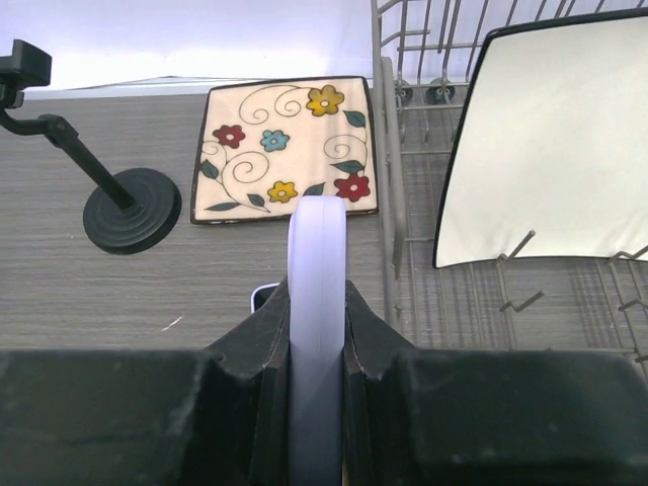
* **pixel 108,68 or the spare stand seen at 130,208 farther away:** pixel 108,68
* **the floral plate seen at 284,147 depth value (cm):** 48.3
* **measured depth of pixel 154,279 (cm):** 42.5
* **real distance the floral plate seen at 284,147 to the spare stand seen at 130,208 (cm):** 19.1
* **pixel 198,78 depth from viewpoint (cm):** 58.1
* **camera-to-pixel 563,197 distance (cm):** 29.7
